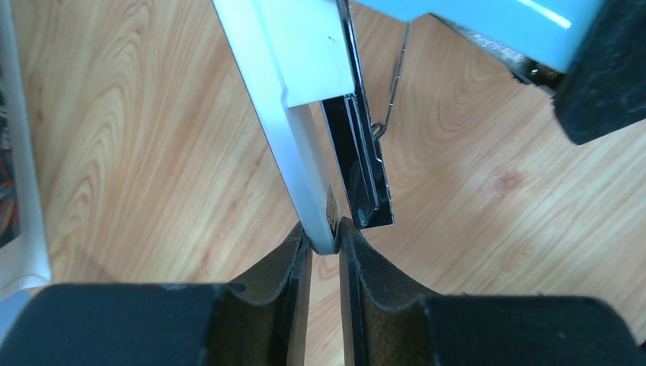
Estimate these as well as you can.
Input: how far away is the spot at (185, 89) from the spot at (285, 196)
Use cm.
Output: 10.5 centimetres
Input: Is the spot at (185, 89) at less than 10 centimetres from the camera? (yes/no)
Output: no
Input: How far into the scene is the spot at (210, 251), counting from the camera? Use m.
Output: Approximately 0.255 metres.
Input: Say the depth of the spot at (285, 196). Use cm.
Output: Roughly 22.9 centimetres.
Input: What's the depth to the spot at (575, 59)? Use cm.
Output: I'd estimate 7.3 centimetres.
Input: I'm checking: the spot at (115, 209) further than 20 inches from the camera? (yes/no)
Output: no
